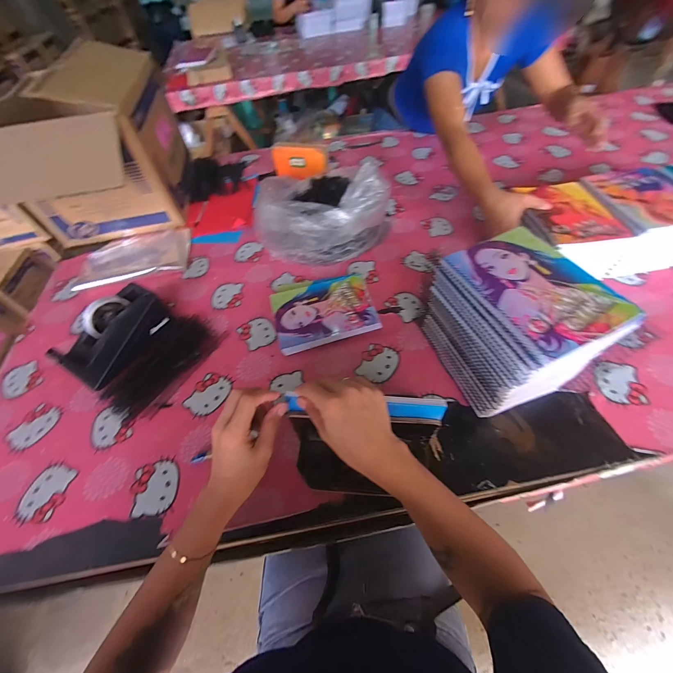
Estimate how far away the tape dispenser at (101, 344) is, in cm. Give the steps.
Edges: (148, 290), (72, 375)
Actual size ≈ 21.9 cm
Size in the image = √((148 − 72)² + (375 − 290)²) = 114 px
Focal length ≈ 310 px
Distance from the camera = focal length × actual size / size in the image = 310 × 21.9 / 114 = 59.6 cm
